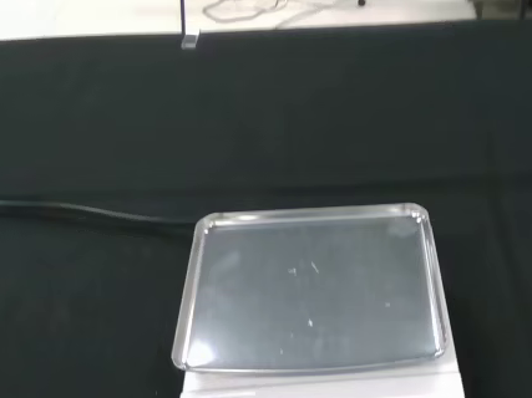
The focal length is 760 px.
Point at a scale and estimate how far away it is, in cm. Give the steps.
Position in the image: (319, 377)
Opposite edges: (184, 379), (456, 358)
Size in pixels = sqrt((456 - 184)^2 + (379 - 358)^2) = 273 px
Physical size ≈ 18.3 cm
Depth = focal length * physical size / size in pixels = 760 * 18.3 / 273 = 50.9 cm
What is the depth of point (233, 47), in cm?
94.9
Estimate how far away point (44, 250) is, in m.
0.689
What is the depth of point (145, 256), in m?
0.680
